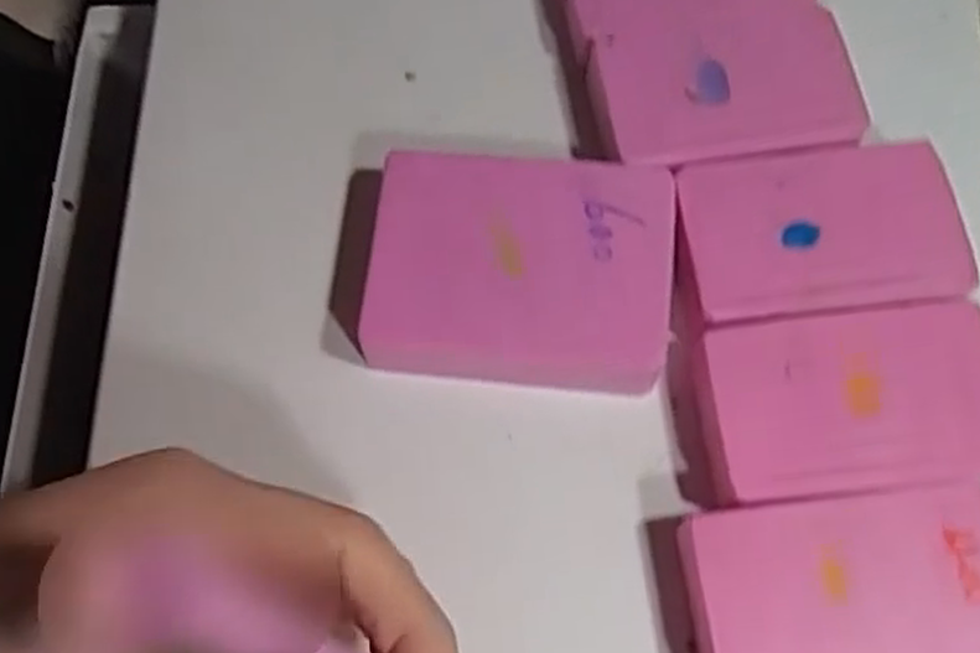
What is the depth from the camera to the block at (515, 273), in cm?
25.0
